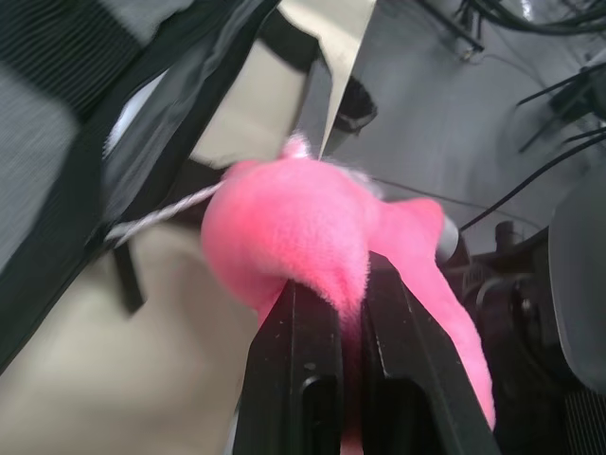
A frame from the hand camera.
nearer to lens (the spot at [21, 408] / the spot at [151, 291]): The spot at [21, 408]
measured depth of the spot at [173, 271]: 5.1 inches
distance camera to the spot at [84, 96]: 4.3 inches
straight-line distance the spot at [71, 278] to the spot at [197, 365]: 1.8 inches
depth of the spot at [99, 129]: 4.5 inches
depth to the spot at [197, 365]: 4.7 inches
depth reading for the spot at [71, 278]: 4.3 inches
